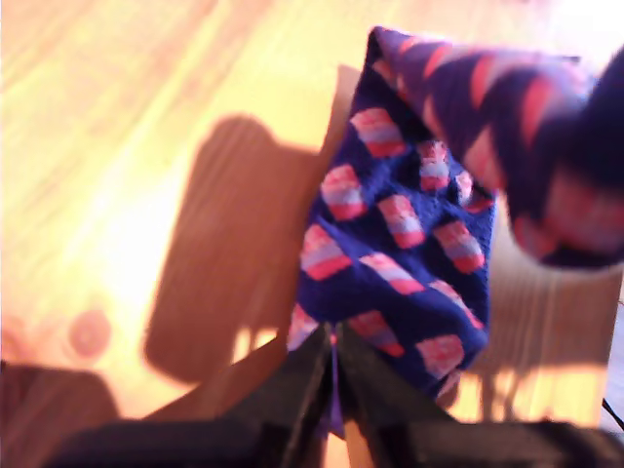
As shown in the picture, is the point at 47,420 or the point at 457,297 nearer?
the point at 47,420

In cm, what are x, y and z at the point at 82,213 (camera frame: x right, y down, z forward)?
(-7.7, -0.9, 14.2)

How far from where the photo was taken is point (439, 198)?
0.545 feet

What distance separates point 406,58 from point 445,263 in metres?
0.071

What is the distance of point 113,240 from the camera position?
144mm

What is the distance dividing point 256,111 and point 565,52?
20.1 centimetres

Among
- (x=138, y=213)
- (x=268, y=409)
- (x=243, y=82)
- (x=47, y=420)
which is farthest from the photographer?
(x=243, y=82)

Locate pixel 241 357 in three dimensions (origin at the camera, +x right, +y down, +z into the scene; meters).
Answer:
(-0.028, 0.040, 0.154)

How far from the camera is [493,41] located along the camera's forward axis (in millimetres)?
238

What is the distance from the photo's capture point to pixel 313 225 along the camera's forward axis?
6.29 inches

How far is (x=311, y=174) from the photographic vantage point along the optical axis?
0.586 ft

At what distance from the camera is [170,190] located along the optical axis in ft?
0.506

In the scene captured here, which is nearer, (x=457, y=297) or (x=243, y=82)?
(x=457, y=297)

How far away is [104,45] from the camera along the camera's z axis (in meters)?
0.155

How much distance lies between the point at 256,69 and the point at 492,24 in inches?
5.64

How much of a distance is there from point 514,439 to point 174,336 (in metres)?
0.117

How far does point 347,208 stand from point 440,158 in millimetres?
40

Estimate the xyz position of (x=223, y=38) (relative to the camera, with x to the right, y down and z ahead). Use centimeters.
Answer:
(-3.9, -8.0, 17.4)

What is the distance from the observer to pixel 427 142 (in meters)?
0.166

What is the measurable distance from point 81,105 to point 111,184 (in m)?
0.028

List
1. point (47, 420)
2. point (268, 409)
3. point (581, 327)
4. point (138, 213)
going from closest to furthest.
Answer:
point (268, 409)
point (47, 420)
point (138, 213)
point (581, 327)

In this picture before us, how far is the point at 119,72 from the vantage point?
15.5cm

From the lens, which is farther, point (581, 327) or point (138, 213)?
point (581, 327)
